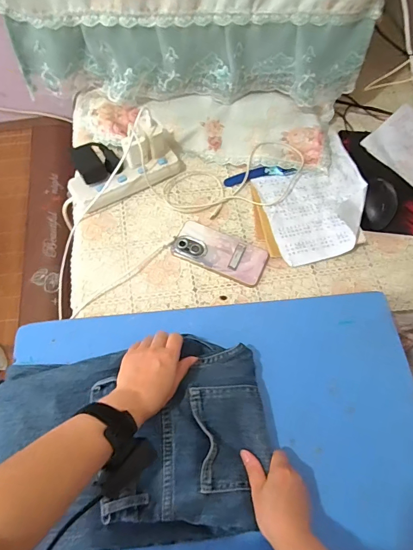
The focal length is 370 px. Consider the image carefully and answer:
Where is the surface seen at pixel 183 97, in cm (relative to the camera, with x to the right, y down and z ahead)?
(-4.7, -37.1, 79.2)

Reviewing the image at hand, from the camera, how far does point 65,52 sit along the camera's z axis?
2.333 ft

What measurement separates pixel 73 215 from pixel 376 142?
64.8 cm

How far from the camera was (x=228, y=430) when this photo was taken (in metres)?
0.489

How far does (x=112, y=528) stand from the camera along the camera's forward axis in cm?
45.2

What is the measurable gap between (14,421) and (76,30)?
2.170 ft

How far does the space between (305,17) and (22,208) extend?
0.882m

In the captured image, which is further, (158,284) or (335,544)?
(158,284)

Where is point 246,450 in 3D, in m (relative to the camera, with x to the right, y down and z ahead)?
(0.053, 0.231, 0.484)

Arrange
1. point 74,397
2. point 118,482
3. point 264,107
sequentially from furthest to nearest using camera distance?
1. point 264,107
2. point 74,397
3. point 118,482

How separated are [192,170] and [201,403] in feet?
1.553

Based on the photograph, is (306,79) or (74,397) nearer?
(74,397)

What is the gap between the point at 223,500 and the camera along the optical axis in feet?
1.463

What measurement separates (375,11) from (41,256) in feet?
3.013

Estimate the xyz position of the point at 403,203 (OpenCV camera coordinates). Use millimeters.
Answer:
(386, -140, 736)

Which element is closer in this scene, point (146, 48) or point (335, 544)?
point (335, 544)

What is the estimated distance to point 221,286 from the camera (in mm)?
648

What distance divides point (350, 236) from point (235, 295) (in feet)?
0.775

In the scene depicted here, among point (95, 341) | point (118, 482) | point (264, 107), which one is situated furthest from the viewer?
point (264, 107)

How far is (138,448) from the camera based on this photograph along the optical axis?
0.417 metres

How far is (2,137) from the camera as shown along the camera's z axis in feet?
3.962

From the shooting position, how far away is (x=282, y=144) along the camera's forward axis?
2.503 feet

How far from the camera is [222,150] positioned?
760 mm
